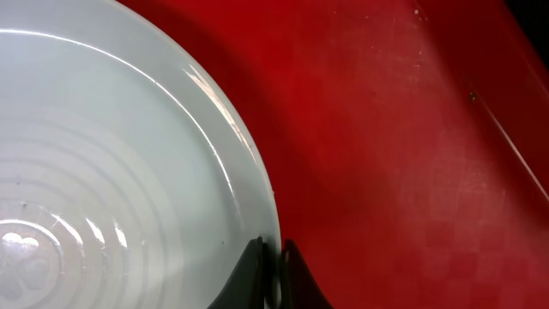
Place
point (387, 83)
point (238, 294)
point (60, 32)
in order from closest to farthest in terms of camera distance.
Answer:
point (238, 294), point (60, 32), point (387, 83)

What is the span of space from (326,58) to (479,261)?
0.107 meters

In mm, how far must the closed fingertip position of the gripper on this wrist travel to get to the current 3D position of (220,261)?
23

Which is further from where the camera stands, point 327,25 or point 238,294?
point 327,25

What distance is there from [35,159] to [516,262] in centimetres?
19.0

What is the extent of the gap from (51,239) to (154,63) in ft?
0.221

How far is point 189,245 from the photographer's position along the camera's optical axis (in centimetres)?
10.1

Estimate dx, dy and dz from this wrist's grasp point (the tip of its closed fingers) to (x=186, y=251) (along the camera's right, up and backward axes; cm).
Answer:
(-3.2, -0.1, -0.6)

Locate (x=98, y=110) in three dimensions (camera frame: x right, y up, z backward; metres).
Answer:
(-0.058, 0.015, -0.090)

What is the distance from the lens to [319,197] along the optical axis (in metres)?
0.108

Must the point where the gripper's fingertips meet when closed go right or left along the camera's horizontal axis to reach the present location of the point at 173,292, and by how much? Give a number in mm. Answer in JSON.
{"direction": "left", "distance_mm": 38}

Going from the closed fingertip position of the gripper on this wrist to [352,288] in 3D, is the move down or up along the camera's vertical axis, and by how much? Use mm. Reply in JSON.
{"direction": "down", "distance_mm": 20}

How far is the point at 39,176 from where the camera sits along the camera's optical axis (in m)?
0.090

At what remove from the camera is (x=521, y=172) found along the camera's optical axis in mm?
114

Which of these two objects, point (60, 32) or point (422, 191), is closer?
point (60, 32)

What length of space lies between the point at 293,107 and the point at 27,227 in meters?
0.099

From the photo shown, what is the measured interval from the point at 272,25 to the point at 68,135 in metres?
0.079

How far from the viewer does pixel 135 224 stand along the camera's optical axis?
0.096m

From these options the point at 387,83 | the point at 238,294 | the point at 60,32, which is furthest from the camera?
the point at 387,83

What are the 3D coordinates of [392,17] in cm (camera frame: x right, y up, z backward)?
(4.6, 5.4, -10.7)

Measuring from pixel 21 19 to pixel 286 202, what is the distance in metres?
0.107

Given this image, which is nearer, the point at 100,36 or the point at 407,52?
the point at 100,36

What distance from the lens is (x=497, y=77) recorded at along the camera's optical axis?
4.11 inches

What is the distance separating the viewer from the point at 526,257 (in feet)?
0.392

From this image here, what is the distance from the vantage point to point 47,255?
92 mm

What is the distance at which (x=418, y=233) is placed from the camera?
11.3 cm

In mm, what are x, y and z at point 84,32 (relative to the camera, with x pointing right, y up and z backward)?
(-61, 39, -88)
